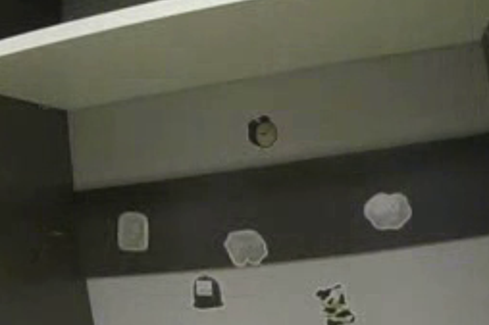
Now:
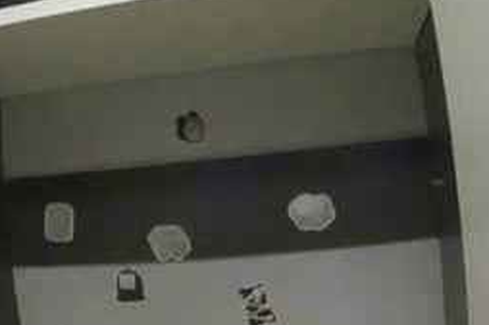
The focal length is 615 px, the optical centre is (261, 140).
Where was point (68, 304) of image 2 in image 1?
[144, 313]
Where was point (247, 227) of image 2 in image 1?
[323, 230]
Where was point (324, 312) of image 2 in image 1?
[402, 311]
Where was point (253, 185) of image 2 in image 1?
[327, 187]
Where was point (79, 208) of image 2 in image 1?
[153, 217]
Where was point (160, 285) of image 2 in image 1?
[237, 291]
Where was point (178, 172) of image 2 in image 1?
[251, 177]
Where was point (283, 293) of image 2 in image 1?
[361, 293]
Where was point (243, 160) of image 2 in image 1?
[316, 162]
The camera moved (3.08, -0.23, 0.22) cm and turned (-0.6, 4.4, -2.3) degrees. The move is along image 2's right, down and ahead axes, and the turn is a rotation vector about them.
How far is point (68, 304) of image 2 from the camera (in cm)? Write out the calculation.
Match in image 1: (144, 313)
Lens distortion: too large to triangulate
Depth ≈ 69.0 cm
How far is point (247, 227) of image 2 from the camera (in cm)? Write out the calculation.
Match in image 1: (323, 230)
Lens distortion: too large to triangulate
Depth ≈ 67.6 cm
